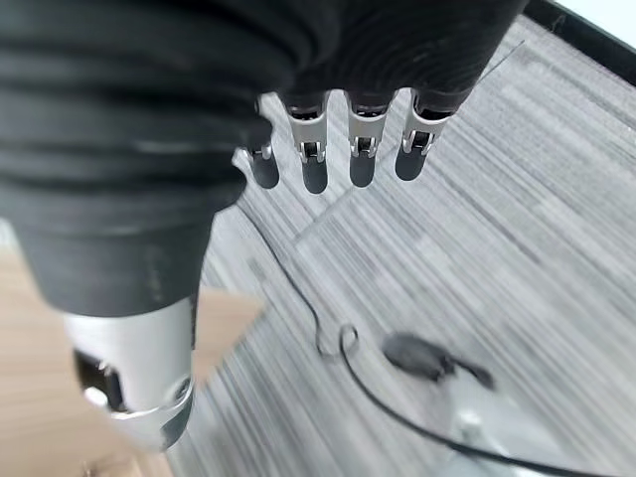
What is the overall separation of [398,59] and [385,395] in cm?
59.0

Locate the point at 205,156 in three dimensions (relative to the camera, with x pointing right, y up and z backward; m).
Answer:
(-0.016, 0.016, -0.052)

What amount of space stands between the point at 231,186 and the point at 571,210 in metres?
0.663

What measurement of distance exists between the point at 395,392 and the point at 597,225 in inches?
17.04

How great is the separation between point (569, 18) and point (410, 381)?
765 millimetres

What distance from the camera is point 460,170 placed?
0.610 m

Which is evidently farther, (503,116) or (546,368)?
(503,116)

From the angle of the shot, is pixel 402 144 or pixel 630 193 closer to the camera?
pixel 402 144

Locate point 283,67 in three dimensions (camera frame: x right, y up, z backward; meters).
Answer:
(-0.003, 0.030, -0.052)

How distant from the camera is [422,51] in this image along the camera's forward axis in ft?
0.207

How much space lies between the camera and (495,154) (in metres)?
0.595

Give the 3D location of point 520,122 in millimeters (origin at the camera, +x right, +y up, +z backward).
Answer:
(413, 244, -594)

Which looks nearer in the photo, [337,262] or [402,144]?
[402,144]

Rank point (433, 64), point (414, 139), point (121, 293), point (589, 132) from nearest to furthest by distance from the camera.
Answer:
1. point (433, 64)
2. point (121, 293)
3. point (414, 139)
4. point (589, 132)

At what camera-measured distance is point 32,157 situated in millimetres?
54

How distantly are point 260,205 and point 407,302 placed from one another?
0.402 meters

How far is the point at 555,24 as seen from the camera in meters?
0.621

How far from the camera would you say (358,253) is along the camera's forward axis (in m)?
0.642

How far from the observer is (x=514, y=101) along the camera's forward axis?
1.994ft

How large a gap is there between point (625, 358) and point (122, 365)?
0.652 m

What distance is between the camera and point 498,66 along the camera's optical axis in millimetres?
636

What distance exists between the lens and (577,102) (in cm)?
56.5

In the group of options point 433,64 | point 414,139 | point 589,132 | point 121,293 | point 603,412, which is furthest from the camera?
point 589,132
